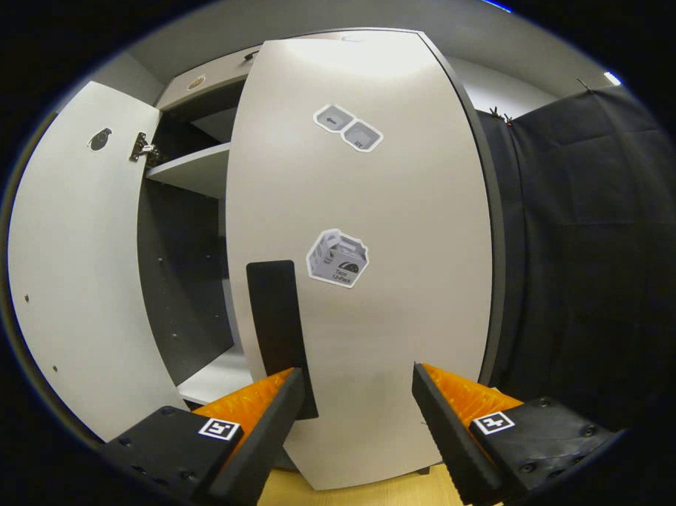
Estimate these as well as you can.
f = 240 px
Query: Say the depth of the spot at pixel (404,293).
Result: 219mm
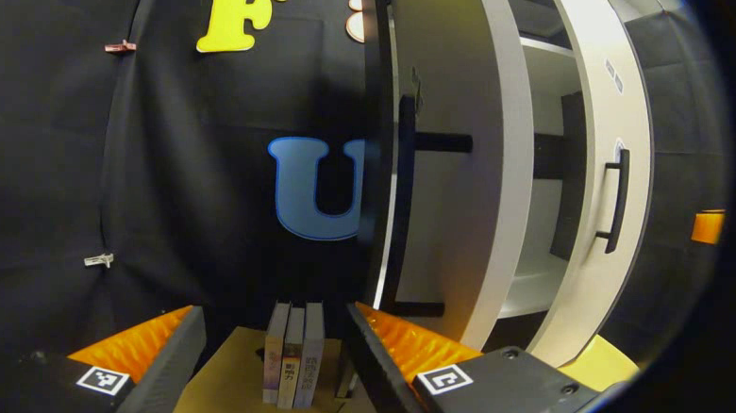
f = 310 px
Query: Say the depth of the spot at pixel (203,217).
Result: 769mm
